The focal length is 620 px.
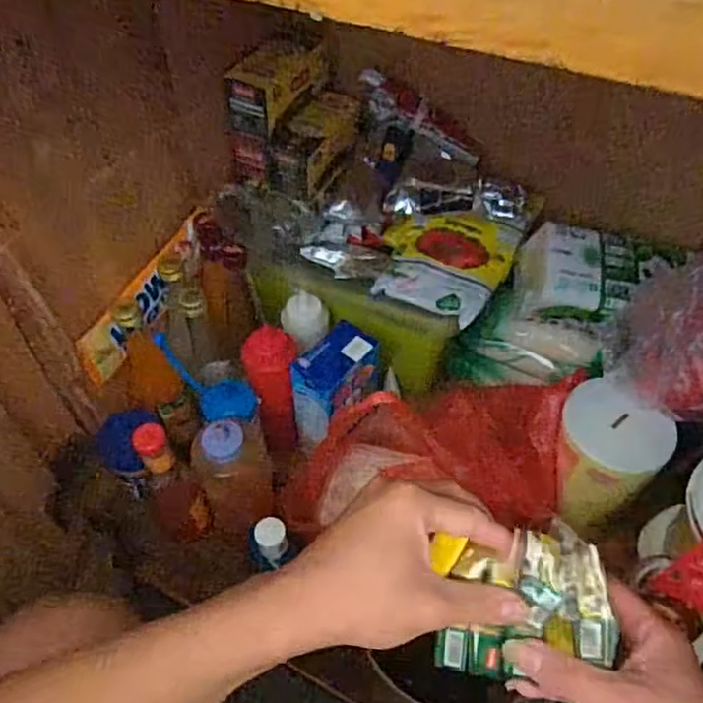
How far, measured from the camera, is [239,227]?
74.7 cm

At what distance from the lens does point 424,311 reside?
2.406 ft

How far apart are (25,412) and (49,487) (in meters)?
0.10

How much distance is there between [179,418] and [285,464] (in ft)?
0.47

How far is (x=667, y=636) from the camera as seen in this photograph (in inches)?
14.33

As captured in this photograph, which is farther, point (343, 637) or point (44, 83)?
point (44, 83)

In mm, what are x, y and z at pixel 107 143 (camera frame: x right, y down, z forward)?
(-234, -200, 597)

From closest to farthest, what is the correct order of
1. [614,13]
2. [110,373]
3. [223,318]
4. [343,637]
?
[614,13] < [343,637] < [110,373] < [223,318]

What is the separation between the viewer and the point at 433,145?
774 mm

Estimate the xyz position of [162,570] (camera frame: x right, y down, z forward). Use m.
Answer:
(-0.223, 0.259, 0.736)

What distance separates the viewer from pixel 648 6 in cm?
9.3

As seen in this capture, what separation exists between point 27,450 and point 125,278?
19.9 cm

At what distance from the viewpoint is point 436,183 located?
2.561ft

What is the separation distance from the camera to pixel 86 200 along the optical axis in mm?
595

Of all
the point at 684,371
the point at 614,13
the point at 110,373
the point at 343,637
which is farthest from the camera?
the point at 110,373

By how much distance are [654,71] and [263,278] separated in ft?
2.27

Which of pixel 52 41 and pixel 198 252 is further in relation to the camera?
pixel 198 252

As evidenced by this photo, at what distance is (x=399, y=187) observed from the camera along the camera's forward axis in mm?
757

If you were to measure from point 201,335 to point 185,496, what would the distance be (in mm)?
193

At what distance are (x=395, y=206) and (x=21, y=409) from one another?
1.501 feet

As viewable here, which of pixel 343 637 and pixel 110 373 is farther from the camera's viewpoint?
pixel 110 373

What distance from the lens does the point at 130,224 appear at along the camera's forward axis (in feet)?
2.13

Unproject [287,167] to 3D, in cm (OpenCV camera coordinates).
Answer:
(-7.6, -22.0, 74.5)
